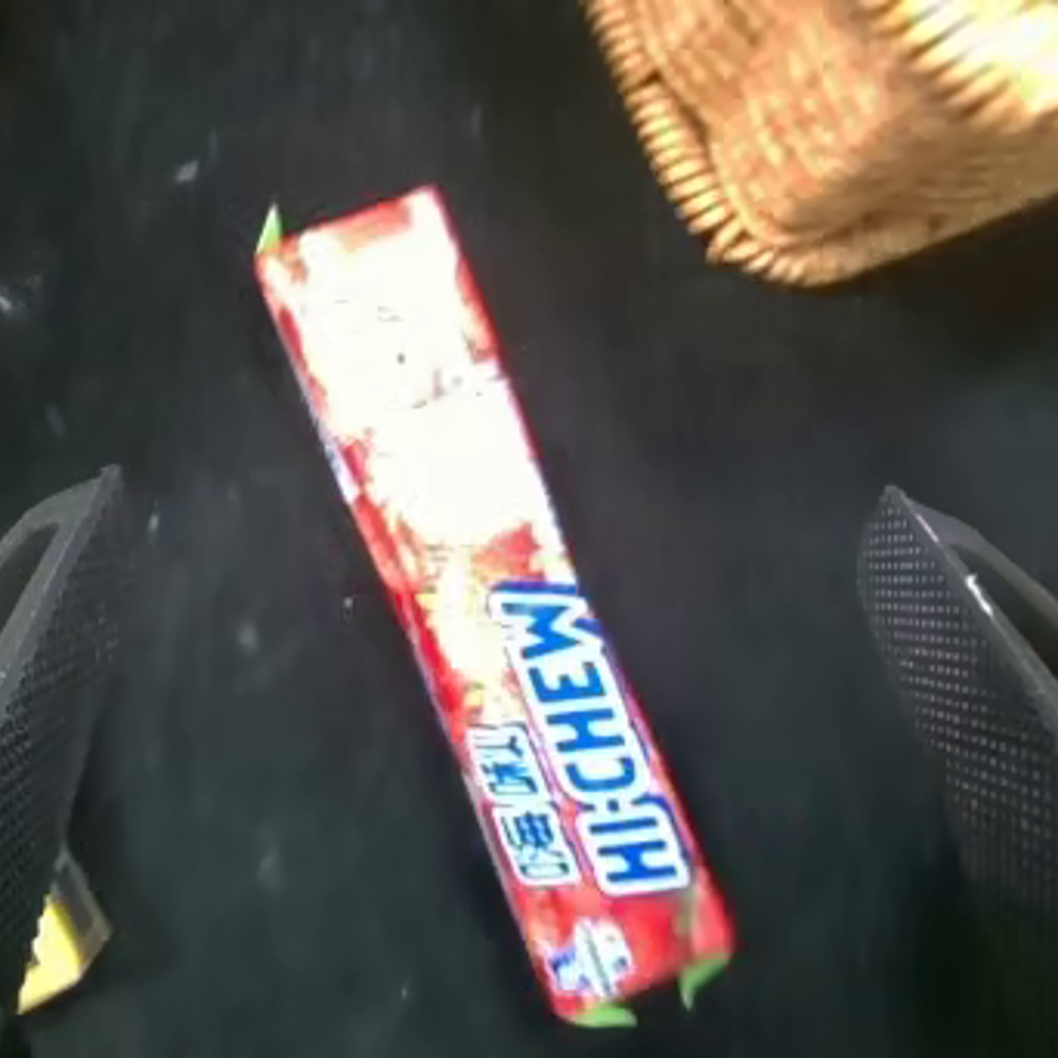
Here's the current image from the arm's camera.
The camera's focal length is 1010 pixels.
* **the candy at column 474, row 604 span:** 5 in
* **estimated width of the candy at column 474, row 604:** 1 in
